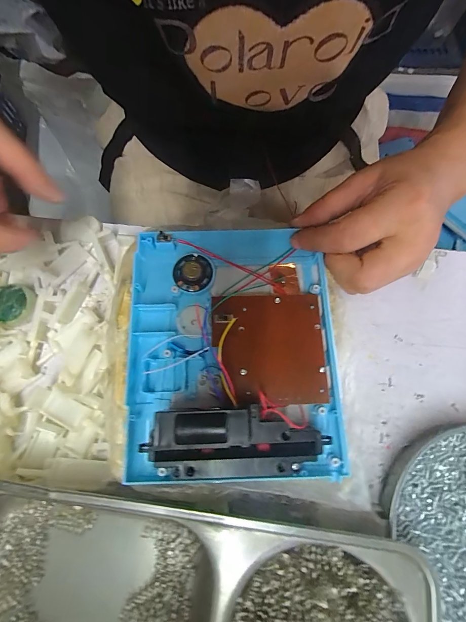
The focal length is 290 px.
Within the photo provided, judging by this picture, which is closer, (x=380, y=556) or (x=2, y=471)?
(x=380, y=556)

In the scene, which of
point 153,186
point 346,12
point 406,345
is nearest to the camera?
point 346,12

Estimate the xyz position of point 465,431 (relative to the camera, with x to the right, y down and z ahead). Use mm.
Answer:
(161, 83, 204)

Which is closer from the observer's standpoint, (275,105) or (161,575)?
(161,575)

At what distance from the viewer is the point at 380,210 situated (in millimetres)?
175

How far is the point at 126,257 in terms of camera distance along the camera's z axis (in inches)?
8.51

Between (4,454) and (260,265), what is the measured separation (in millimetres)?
224

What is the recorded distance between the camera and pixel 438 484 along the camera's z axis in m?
0.199

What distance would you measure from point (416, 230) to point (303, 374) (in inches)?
4.44

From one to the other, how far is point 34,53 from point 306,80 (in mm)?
946

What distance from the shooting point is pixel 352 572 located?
162mm

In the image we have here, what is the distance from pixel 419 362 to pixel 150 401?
8.04 inches

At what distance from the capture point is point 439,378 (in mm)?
226

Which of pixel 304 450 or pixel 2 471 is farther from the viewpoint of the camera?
pixel 2 471

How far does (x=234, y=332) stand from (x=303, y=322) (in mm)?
47

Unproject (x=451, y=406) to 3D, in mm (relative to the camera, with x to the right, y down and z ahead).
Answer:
(163, 71, 220)

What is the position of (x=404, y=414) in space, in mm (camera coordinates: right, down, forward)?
(127, 77, 219)

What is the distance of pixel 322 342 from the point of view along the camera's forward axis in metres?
0.195

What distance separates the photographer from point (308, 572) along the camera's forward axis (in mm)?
164

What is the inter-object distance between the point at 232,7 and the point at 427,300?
0.234 meters

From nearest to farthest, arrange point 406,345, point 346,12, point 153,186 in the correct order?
1. point 346,12
2. point 406,345
3. point 153,186

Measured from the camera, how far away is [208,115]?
28.9 cm

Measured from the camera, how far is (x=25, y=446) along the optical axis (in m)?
0.210
